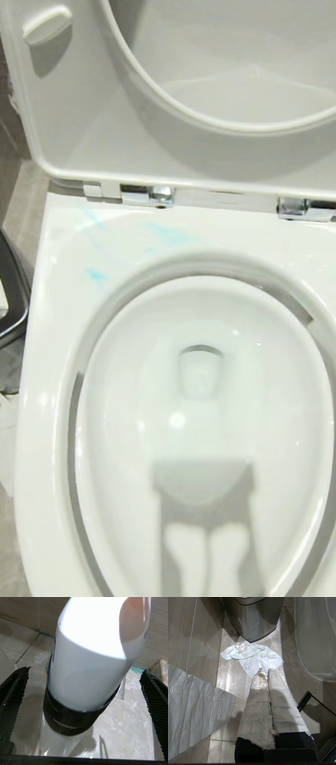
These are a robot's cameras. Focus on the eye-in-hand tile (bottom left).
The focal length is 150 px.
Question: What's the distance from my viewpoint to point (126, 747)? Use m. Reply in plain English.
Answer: The estimated depth of point (126, 747) from the camera is 0.304 m.

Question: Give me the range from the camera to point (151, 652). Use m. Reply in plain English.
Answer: Point (151, 652) appears at a camera distance of 0.417 m.

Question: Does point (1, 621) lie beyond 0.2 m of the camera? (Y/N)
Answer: Y

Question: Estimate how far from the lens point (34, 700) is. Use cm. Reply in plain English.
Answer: The estimated depth of point (34, 700) from the camera is 32.3 cm.

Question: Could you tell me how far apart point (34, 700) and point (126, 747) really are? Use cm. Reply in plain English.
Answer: Point (34, 700) and point (126, 747) sit about 21.2 cm from each other.

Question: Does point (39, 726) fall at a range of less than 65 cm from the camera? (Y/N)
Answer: Y

